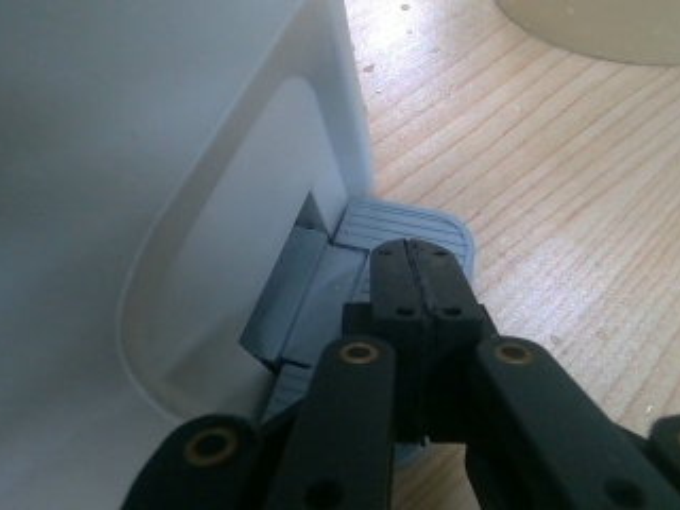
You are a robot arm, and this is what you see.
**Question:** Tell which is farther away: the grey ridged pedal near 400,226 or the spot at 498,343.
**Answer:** the grey ridged pedal near 400,226

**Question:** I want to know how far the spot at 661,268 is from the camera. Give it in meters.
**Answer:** 0.117 meters

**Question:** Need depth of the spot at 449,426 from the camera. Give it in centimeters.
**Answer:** 7.9 centimeters

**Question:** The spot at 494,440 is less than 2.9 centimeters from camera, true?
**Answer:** nope

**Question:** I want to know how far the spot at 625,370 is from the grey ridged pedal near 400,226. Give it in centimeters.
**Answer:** 6.5 centimeters

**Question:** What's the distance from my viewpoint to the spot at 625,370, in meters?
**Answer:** 0.107 meters

